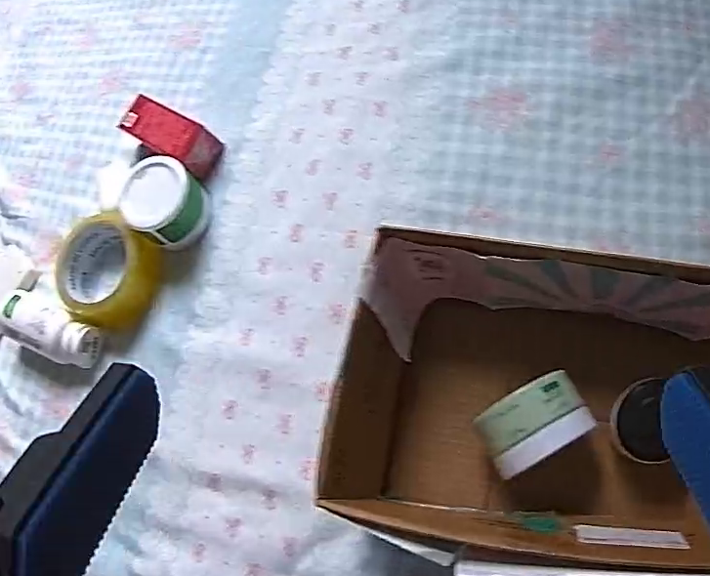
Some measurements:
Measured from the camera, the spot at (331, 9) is 22.0 in away.
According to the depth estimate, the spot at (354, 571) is 15.6 in from the camera.
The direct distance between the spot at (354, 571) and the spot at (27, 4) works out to 33.3 in.
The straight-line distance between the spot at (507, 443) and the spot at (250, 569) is 8.7 in.
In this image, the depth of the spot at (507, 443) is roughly 13.4 in.
